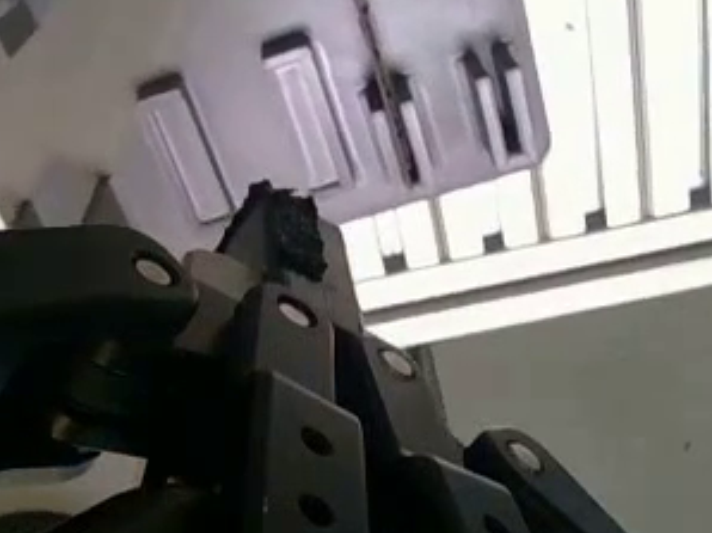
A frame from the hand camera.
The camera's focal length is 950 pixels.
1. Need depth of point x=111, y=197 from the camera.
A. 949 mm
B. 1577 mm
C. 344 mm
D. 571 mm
C
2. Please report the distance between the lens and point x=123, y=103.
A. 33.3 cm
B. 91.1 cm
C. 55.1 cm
A
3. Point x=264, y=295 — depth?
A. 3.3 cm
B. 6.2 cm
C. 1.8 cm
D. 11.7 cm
D
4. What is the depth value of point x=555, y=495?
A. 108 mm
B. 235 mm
A
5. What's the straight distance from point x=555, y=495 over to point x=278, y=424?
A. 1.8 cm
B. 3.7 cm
B
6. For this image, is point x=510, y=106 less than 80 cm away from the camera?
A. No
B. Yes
B
